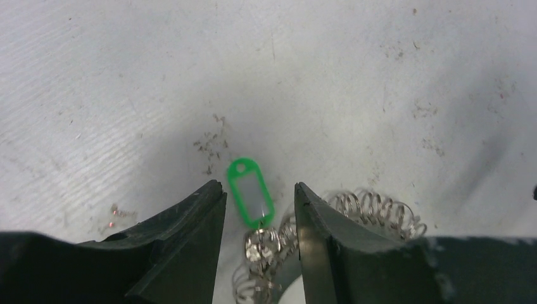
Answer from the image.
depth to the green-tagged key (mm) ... 180
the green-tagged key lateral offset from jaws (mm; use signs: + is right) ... -9
